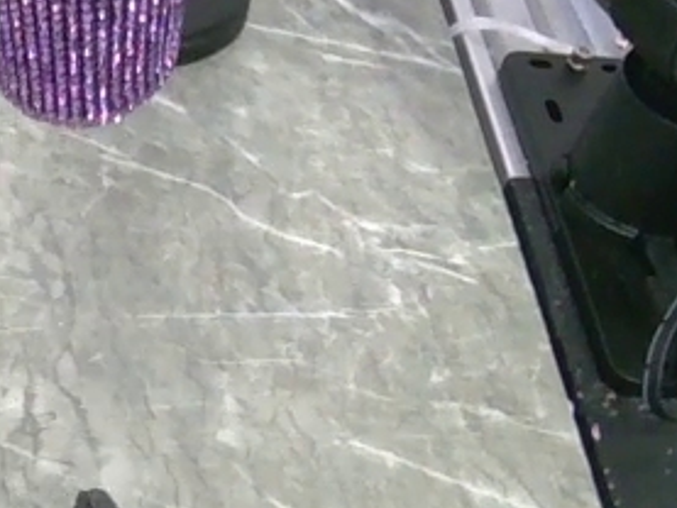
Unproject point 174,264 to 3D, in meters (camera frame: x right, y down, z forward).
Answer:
(-0.066, 0.004, 0.426)

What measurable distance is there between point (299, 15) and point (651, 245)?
207 mm

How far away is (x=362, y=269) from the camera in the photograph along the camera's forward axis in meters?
0.448

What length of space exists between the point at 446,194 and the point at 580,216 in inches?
2.16

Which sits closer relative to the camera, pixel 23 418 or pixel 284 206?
pixel 23 418

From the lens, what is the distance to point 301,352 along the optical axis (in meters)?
0.410

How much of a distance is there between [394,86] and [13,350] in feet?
0.797

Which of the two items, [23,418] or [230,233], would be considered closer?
[23,418]

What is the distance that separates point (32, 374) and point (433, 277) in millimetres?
171

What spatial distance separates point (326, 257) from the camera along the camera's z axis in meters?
0.449

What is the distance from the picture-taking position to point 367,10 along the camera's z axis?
1.903 ft

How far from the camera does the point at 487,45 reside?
1.892 ft

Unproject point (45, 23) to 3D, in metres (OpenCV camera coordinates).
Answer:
(-0.045, -0.036, 0.162)

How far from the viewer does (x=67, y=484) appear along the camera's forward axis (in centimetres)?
34.4

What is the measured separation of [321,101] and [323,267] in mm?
107

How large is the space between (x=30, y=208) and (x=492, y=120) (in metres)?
0.224

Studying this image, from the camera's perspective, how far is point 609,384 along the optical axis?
43.3cm

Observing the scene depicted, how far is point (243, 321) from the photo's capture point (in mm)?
415

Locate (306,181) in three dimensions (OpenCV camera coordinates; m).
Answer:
(-0.016, -0.031, 0.479)

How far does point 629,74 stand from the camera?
45.7 centimetres
